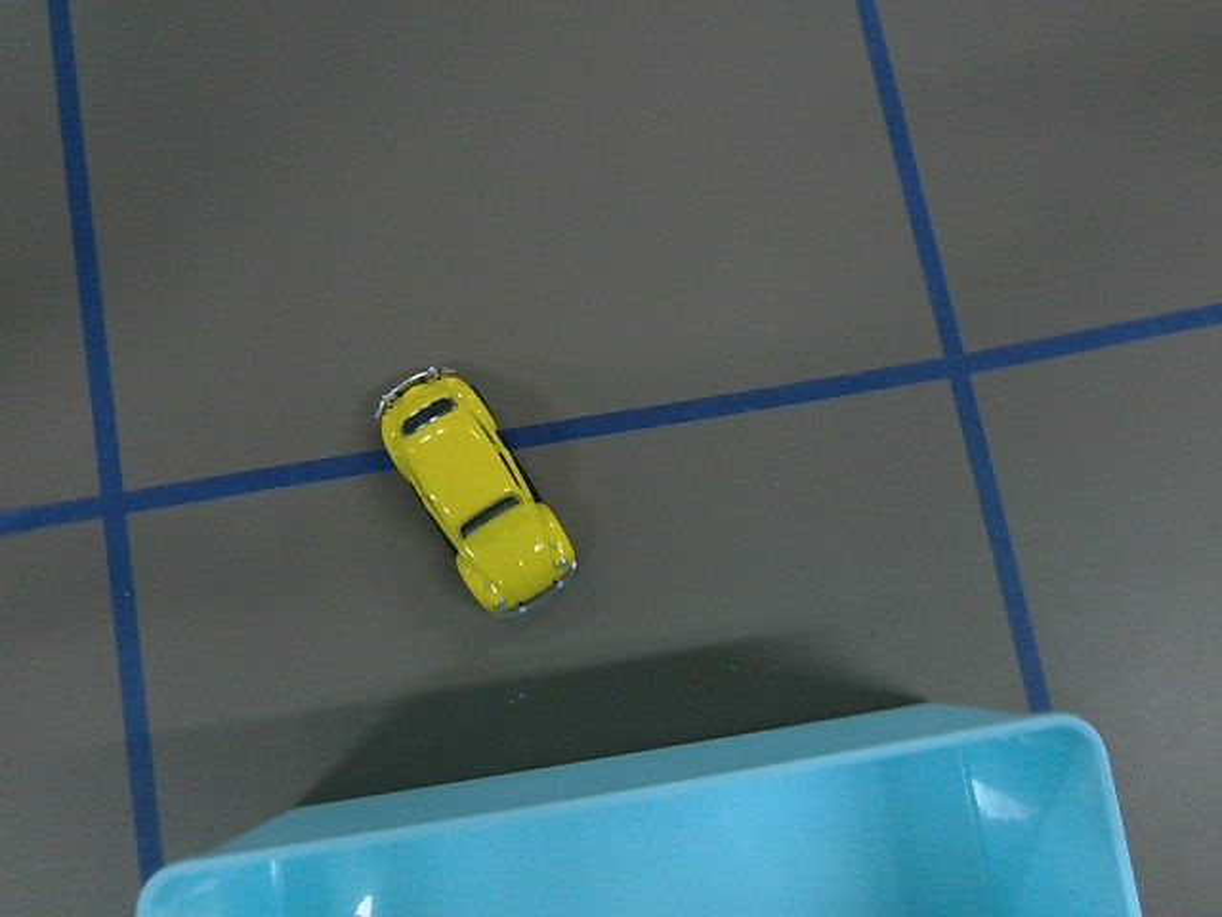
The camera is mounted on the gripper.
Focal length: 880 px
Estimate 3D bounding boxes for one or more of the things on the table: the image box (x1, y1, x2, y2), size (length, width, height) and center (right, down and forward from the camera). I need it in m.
1. yellow toy car: [374, 367, 577, 615], [0.114, 0.046, 0.033], [-0.060, 0.013, 0.389] m

